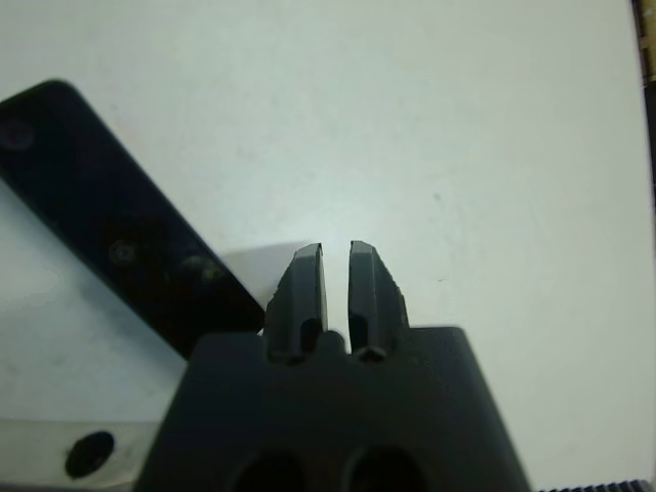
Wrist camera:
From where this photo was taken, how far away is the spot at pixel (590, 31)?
28.8 cm
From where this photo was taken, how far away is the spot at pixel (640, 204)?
37.8 cm
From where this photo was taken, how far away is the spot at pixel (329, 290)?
13.8 cm
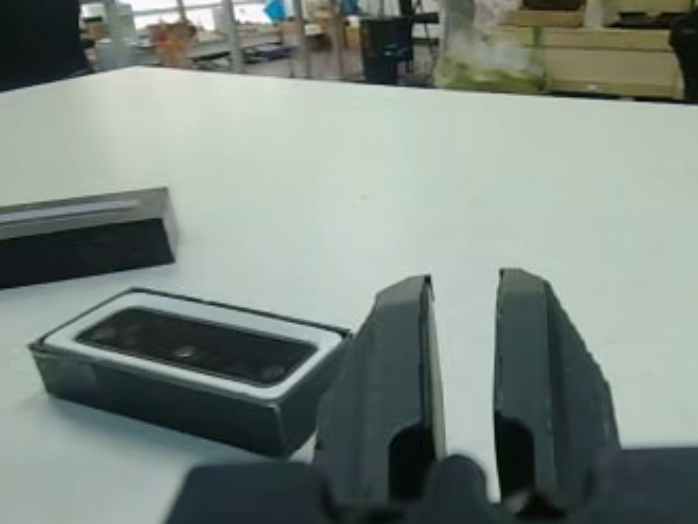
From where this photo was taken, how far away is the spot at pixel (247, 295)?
31.3 cm
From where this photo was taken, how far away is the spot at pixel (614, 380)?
21.4 cm
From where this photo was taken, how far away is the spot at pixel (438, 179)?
45.6 cm
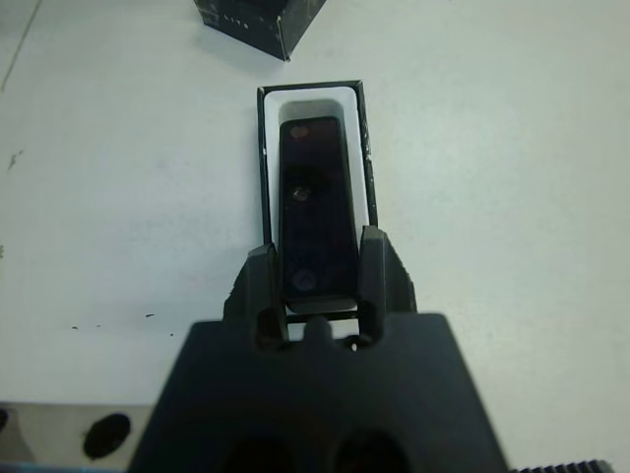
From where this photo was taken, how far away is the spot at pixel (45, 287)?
14.0 cm
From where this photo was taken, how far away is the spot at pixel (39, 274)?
14.1 cm
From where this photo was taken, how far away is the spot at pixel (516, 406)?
13.4 cm
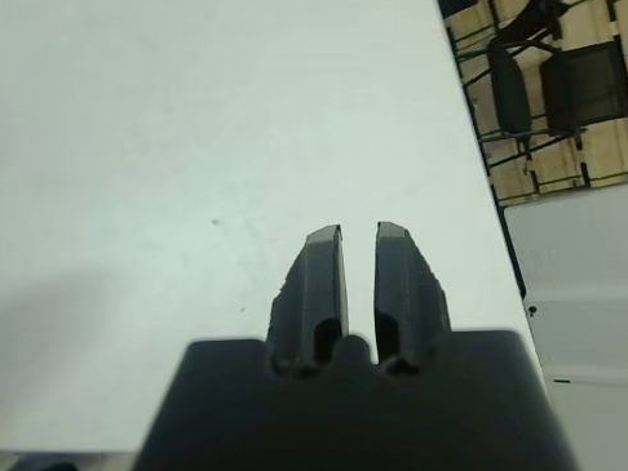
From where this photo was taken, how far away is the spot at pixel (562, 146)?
214.2 cm
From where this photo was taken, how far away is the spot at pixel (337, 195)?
28.2 cm
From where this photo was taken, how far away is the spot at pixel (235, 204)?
21.7 cm
